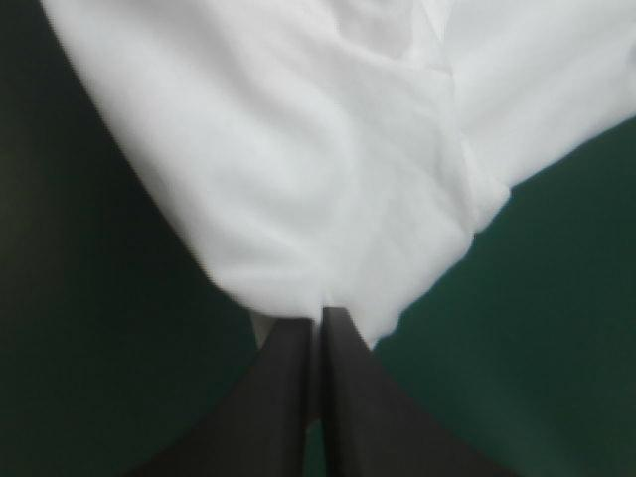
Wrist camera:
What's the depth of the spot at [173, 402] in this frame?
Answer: Approx. 0.192 metres
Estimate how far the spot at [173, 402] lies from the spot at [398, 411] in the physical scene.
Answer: Approx. 0.142 metres
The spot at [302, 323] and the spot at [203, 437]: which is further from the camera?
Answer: The spot at [302, 323]
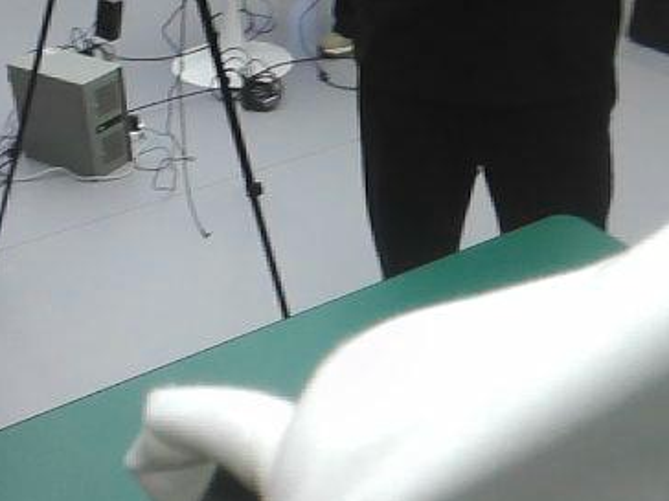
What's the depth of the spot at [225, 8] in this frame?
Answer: Approx. 3.354 metres
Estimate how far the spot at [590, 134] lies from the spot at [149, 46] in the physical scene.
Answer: Approx. 2.615 metres
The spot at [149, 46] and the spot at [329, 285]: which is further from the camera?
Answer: The spot at [149, 46]
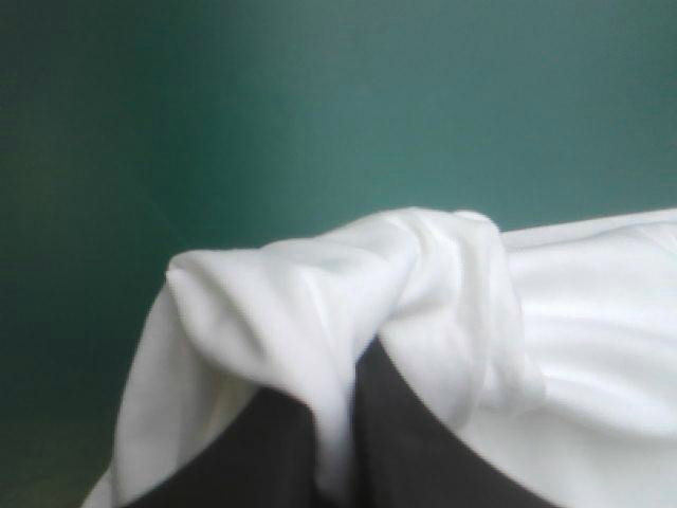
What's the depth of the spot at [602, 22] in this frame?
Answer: Approx. 0.223 metres
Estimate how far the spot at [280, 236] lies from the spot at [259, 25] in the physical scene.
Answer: Approx. 0.092 metres
